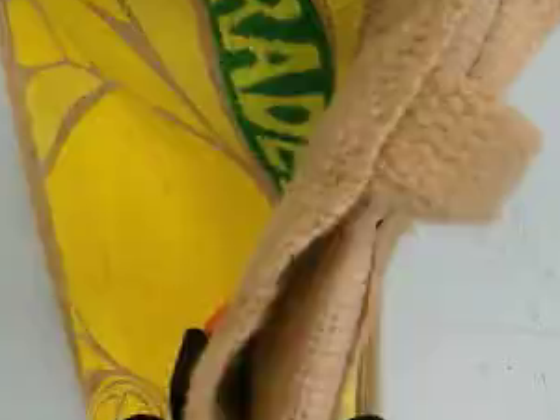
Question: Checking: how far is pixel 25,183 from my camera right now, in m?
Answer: Looks like 0.310 meters.

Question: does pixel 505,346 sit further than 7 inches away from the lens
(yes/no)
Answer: Yes.

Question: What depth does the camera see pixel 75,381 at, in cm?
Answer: Roughly 31.4 centimeters.

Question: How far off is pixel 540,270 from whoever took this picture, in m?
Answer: It's about 0.394 meters away.

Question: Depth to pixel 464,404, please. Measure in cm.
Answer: Approximately 38.0 centimeters.

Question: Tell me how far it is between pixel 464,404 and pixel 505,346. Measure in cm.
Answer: Somewhere around 6.1 centimeters.

